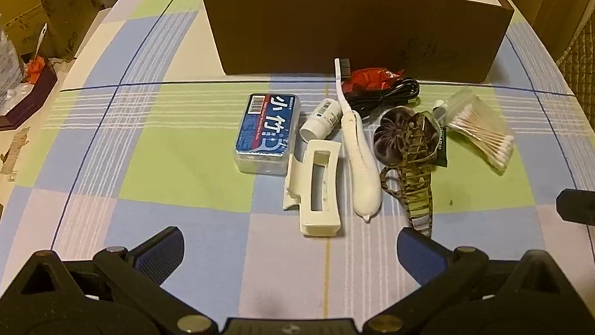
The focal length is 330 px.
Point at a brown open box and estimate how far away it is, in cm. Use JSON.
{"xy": [354, 31], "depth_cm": 33.6}
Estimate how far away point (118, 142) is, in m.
0.391
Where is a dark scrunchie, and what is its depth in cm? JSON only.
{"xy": [398, 135], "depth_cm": 29.0}
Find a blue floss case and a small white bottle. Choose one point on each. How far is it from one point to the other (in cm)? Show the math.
Blue floss case: pixel (265, 135), depth ≈ 31.6 cm
Small white bottle: pixel (321, 119), depth ≈ 32.6 cm
Offset across the image ≈ 5.7 cm
Depth offset = 32.6 − 31.6 = 1.0 cm
Straight-line distance = √(offset across the image² + depth offset²) = √(5.7² + 1.0²) = 5.8 cm
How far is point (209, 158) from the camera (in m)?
0.361
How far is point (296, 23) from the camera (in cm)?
33.3
